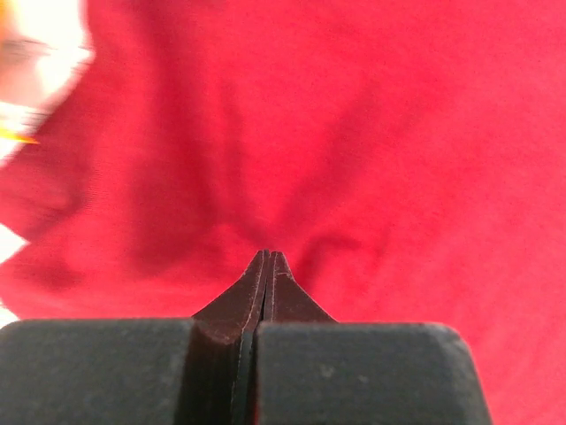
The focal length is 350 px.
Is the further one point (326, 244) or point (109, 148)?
point (326, 244)

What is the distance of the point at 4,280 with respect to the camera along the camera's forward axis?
0.544 ft

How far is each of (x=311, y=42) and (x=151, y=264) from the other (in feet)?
0.409

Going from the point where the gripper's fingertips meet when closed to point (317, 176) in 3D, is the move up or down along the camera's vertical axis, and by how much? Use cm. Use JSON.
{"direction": "up", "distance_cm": 3.7}

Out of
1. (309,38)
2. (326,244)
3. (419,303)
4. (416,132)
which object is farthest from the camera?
(419,303)

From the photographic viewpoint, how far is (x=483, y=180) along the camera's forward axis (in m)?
0.167

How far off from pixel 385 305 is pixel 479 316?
0.208 ft

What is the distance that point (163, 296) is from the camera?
0.181 m

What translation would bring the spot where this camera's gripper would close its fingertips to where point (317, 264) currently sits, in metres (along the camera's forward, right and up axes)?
(0.030, 0.023, -0.006)

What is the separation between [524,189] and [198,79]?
163 millimetres

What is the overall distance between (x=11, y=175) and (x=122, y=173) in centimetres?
4.7

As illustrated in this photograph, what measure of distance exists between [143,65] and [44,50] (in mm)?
36

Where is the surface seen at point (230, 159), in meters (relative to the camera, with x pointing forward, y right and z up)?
(0.151, -0.024, 0.025)

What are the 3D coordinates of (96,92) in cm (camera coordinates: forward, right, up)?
(13.6, -7.5, 4.9)

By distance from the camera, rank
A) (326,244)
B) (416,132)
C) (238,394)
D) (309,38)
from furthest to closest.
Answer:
(326,244)
(416,132)
(309,38)
(238,394)

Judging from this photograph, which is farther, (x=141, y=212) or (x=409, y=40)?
(x=141, y=212)

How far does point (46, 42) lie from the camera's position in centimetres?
12.7

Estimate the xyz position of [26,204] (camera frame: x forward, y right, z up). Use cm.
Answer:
(15.4, -11.6, 0.6)

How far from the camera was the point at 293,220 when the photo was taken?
167mm

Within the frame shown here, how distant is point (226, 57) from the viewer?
0.439 feet

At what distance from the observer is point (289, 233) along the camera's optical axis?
0.170 metres

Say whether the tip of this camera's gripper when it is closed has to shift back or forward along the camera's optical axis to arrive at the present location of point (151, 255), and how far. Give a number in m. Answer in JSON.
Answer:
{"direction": "forward", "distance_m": 0.020}

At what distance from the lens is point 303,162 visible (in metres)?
0.155

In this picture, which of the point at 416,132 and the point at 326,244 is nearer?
the point at 416,132

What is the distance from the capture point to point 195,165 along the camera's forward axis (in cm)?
15.1

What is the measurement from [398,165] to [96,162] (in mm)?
134

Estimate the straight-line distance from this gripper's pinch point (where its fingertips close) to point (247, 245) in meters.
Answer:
0.027
